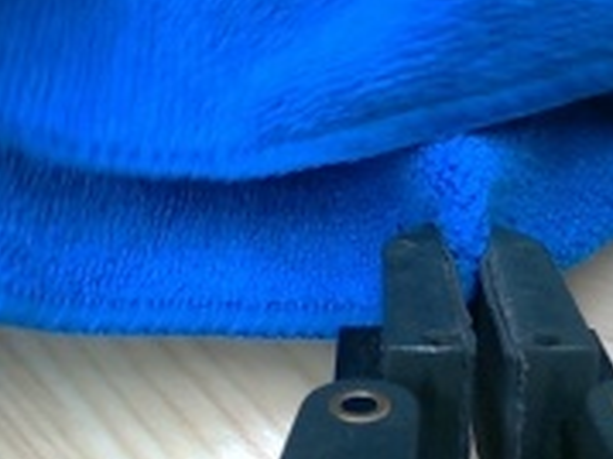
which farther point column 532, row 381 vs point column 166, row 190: point column 166, row 190
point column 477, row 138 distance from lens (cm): 10
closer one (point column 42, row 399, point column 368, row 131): point column 368, row 131
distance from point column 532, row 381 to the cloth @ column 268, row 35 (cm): 8
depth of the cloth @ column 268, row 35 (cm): 13
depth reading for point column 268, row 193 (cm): 11
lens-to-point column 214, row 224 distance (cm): 11
